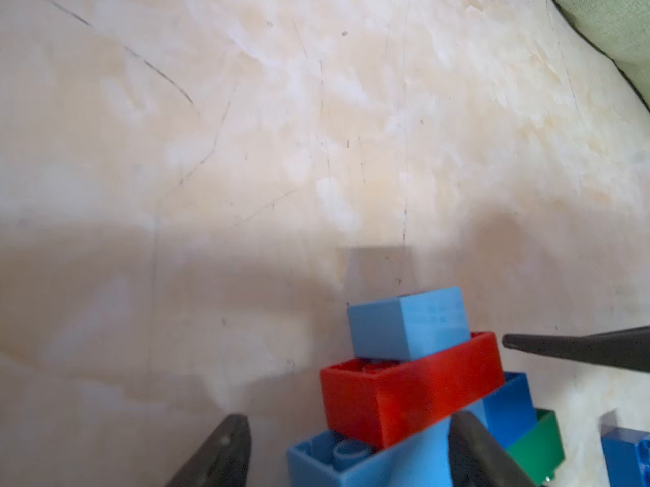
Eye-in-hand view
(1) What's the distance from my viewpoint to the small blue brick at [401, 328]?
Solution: about 4.5 inches
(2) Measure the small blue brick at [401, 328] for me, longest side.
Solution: about 1.7 inches
